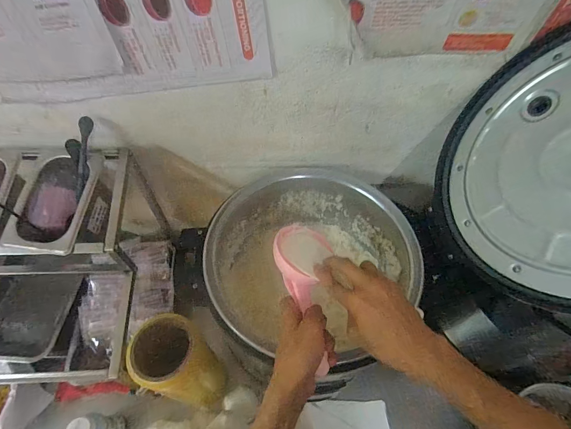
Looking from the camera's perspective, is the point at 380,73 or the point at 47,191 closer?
the point at 380,73

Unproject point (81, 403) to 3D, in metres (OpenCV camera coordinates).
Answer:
(-0.434, 0.404, 0.640)

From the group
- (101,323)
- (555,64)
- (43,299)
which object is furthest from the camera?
(43,299)

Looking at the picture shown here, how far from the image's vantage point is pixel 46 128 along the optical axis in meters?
0.541

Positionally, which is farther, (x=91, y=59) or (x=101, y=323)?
(x=101, y=323)

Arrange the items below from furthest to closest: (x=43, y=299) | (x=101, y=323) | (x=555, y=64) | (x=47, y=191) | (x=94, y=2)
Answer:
(x=43, y=299)
(x=101, y=323)
(x=47, y=191)
(x=555, y=64)
(x=94, y=2)

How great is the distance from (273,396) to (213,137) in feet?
1.464

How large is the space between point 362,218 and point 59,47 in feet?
1.820

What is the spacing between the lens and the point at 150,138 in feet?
1.873

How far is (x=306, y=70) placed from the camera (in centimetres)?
46.9

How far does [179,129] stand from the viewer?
1.856ft

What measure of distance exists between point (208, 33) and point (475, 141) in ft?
1.432

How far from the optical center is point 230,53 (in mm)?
437

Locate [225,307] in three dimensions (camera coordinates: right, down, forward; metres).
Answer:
(-0.091, 0.140, 0.455)

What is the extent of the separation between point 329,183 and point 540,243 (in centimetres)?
33.3

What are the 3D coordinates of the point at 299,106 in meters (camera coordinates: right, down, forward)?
(0.024, -0.182, 0.519)

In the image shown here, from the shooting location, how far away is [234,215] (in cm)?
57.6

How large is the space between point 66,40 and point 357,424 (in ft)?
2.752

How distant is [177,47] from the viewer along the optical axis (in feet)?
1.405

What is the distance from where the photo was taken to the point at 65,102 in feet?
1.602

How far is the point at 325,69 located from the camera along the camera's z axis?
46.8 centimetres

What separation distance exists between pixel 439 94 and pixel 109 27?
49.0cm

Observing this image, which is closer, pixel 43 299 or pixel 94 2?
pixel 94 2
